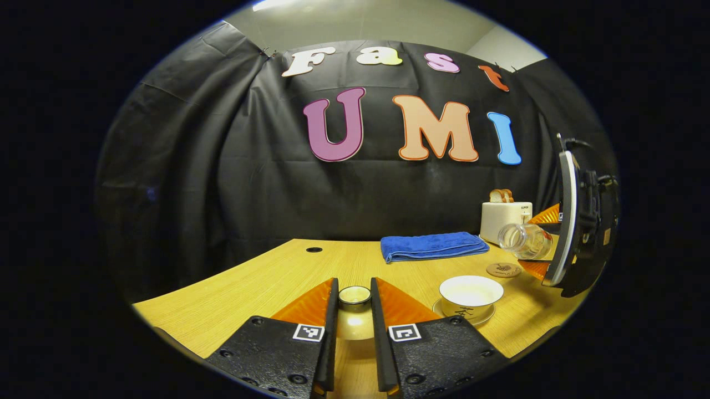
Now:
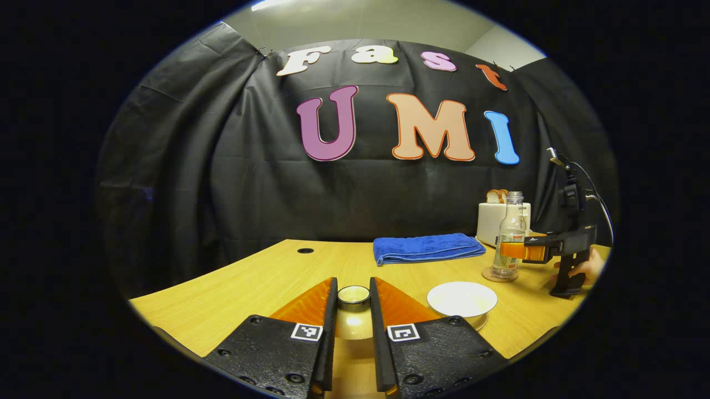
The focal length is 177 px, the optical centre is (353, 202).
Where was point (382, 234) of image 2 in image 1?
[389, 232]
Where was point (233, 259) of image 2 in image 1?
[241, 259]
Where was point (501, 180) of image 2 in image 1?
[503, 180]
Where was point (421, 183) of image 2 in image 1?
[426, 183]
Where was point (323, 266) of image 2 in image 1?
[332, 265]
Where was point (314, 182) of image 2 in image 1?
[322, 182]
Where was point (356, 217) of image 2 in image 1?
[364, 217]
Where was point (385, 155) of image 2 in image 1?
[392, 156]
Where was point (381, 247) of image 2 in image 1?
[389, 246]
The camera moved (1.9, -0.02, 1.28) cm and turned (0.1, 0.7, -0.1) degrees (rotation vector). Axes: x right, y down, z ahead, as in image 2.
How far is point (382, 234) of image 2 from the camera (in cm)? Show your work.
Match in image 1: (389, 232)
Lens distortion: small
Without the rotation = (389, 232) rotated by (-0.1, -0.7, 0.1) degrees = (387, 232)
Shift in x = 387 − 382 = 5 px, too small to triangulate
Depth by eye ≈ 65.0 cm
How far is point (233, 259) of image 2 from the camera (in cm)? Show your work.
Match in image 1: (241, 259)
Lens distortion: too large to triangulate
Depth by eye ≈ 53.5 cm
